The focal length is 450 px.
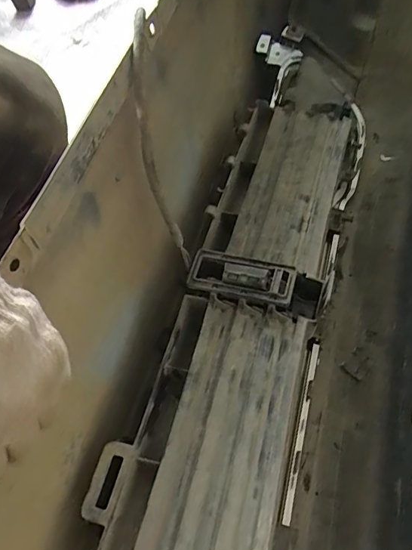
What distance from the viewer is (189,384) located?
0.474m

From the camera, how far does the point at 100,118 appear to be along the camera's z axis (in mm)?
410

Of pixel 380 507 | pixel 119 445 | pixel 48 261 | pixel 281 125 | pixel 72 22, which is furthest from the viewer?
pixel 72 22

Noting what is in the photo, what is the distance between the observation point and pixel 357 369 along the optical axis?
2.167ft

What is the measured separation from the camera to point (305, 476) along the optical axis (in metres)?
0.578

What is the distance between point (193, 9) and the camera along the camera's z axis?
685mm

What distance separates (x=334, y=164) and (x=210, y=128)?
25.2 centimetres

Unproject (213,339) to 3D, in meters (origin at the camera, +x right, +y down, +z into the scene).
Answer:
(0.009, 0.072, 0.503)

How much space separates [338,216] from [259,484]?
1.582 feet

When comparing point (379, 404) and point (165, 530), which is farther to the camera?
point (379, 404)

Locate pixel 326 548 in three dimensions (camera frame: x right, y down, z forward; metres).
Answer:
(0.148, 0.334, 0.539)

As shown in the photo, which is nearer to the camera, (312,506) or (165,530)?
(165,530)

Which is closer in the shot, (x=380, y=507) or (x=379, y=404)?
(x=380, y=507)

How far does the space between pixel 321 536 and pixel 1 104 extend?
1.879 feet

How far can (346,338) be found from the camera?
2.252 feet

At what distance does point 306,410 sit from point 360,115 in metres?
0.550

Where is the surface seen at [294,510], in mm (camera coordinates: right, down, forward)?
(112, 295, 556)

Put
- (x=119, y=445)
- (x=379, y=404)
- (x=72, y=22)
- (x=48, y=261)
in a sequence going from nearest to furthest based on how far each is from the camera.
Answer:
(x=48, y=261), (x=119, y=445), (x=379, y=404), (x=72, y=22)

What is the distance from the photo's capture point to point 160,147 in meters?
0.564

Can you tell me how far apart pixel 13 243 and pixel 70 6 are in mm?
1199

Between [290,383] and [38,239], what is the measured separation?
28.3cm

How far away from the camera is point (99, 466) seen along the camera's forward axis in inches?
17.10

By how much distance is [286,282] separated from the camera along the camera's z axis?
1.721 ft
